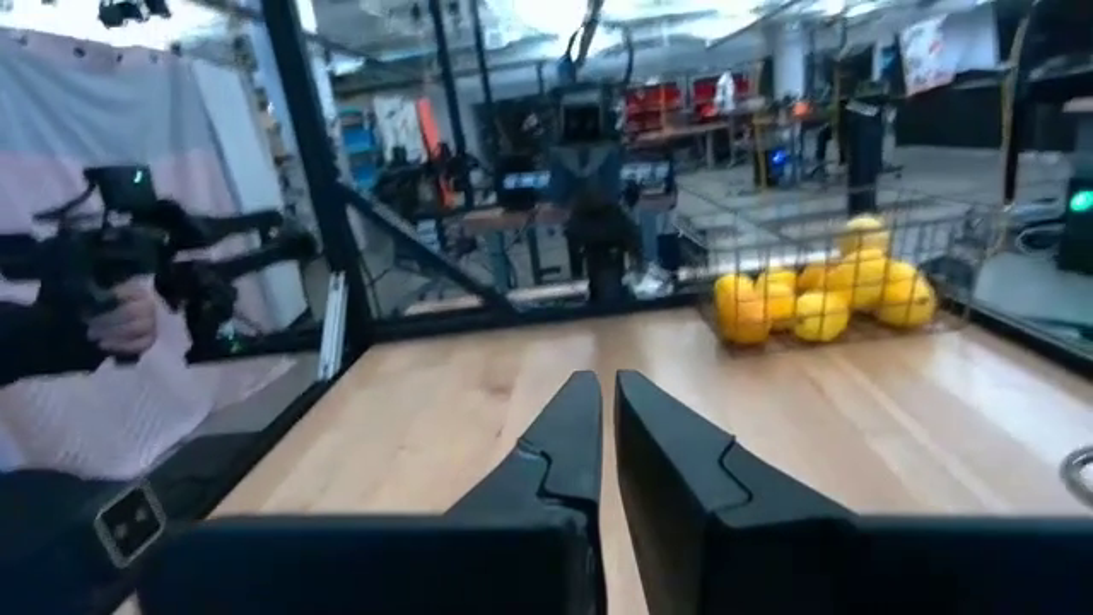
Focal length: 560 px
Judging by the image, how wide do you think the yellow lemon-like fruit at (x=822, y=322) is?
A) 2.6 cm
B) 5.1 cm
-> B) 5.1 cm
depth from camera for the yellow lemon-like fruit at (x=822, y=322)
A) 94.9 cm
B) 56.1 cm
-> B) 56.1 cm
